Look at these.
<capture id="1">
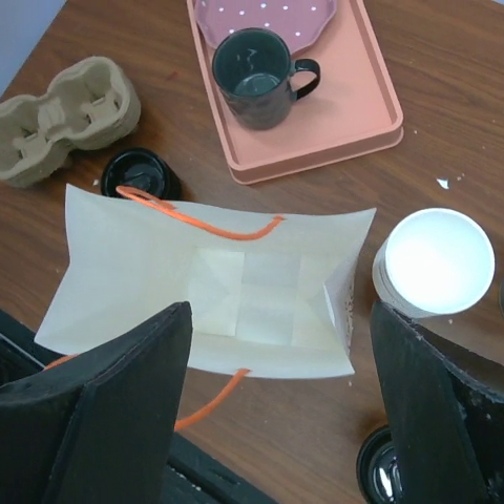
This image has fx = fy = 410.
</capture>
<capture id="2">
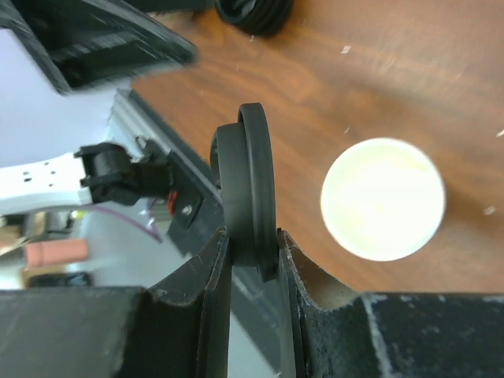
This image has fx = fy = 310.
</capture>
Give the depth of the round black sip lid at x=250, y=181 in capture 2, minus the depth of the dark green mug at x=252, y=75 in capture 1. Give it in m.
-0.40 meters
